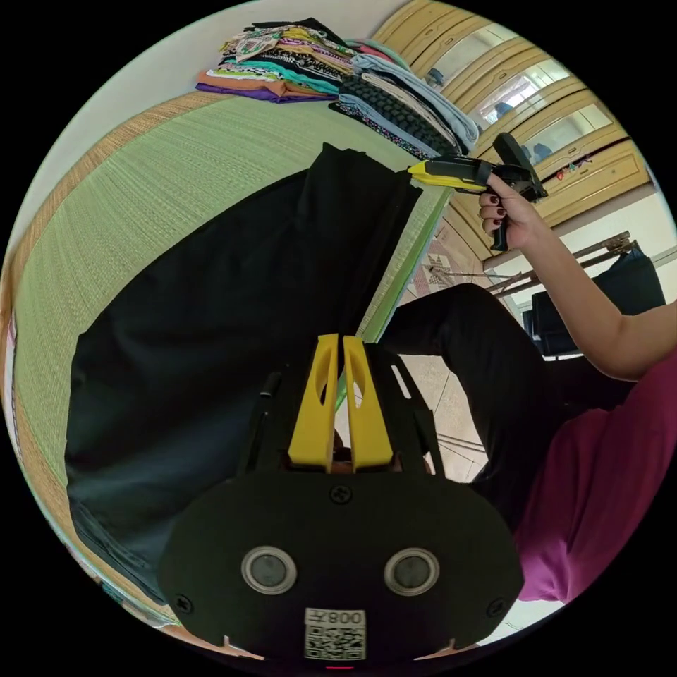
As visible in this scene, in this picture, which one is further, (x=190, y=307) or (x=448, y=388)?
(x=448, y=388)

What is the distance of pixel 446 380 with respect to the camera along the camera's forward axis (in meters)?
1.292

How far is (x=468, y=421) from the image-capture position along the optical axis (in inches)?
52.34

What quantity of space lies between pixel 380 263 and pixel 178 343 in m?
0.287

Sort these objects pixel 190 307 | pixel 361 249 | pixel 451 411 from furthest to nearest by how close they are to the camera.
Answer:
pixel 451 411 > pixel 361 249 > pixel 190 307

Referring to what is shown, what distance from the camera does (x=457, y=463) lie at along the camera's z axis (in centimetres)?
124.0

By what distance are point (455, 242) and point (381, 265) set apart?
2119mm

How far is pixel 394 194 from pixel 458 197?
1759 mm

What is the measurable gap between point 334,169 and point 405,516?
48.6 centimetres

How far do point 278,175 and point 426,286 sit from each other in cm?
136.7

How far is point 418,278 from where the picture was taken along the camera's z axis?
1379mm

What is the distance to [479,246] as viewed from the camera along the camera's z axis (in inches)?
68.41

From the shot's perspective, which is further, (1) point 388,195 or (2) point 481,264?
(2) point 481,264

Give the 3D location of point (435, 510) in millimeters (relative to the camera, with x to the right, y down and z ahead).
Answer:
(27, 47, 41)

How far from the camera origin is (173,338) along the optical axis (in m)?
0.179

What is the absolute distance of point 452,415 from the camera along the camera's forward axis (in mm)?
1275

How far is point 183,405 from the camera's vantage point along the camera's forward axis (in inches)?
6.62

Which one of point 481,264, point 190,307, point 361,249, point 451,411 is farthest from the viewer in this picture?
point 481,264

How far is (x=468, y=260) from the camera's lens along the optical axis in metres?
1.791

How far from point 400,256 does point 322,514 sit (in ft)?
1.100

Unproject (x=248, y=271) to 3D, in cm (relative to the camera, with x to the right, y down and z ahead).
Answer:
(-11.6, -9.2, 22.2)

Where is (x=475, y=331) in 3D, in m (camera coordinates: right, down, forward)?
(0.285, -0.029, 0.366)

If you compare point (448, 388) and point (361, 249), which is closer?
point (361, 249)
